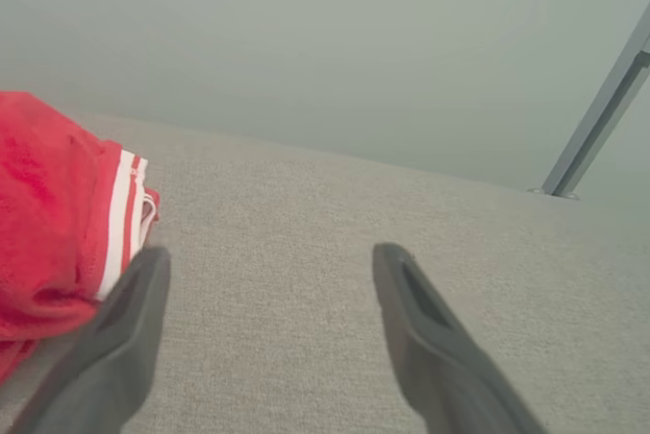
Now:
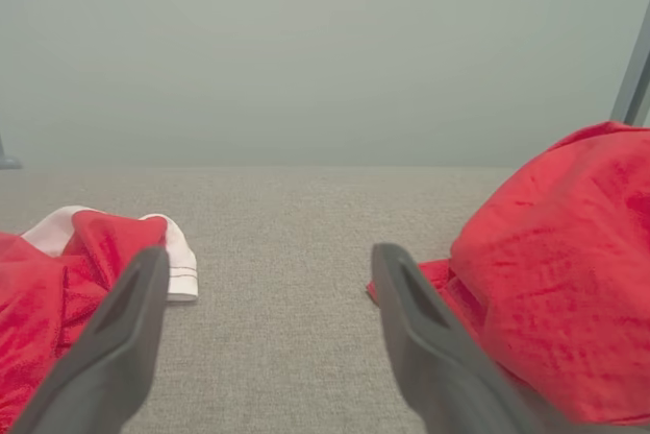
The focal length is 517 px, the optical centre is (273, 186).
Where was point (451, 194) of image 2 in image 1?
[417, 201]
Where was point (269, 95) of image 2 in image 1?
[240, 57]
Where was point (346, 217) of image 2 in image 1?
[309, 210]
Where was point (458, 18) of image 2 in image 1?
[447, 16]
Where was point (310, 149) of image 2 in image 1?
[273, 121]
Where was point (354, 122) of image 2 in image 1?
[323, 102]
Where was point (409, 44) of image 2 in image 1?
[393, 33]
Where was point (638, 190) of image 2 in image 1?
moved
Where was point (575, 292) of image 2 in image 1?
moved
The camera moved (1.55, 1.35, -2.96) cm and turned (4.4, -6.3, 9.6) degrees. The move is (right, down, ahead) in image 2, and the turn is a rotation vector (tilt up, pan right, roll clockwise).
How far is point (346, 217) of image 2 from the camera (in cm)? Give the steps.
Match in image 1: (309, 210)
Lens distortion: small
Corrected for the turn = (309, 210) rotated by (-4.4, 6.3, -9.6) degrees = (374, 239)
Disparity in x = 374 - 346 = 28 px
Pixels from centre = 374 - 273 = 101 px
Depth = (focal length * move right - pixels from centre * move ahead) / disparity = (517 * 1.55 - 101 * (-2.96)) / 28 = (801.35 - (-298.96)) / 28 = 1100.31 / 28 = 39.3 cm
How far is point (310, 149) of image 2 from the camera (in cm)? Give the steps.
Match in image 1: (273, 121)
Lens distortion: small
Corrected for the turn = (273, 121) rotated by (-4.4, 6.3, -9.6) degrees = (322, 157)
Disparity in x = 322 - 310 = 12 px
Pixels from centre = 322 - 273 = 49 px
Depth = (focal length * move right - pixels from centre * move ahead) / disparity = (517 * 1.55 - 49 * (-2.96)) / 12 = (801.35 - (-145.04)) / 12 = 946.39 / 12 = 78.9 cm
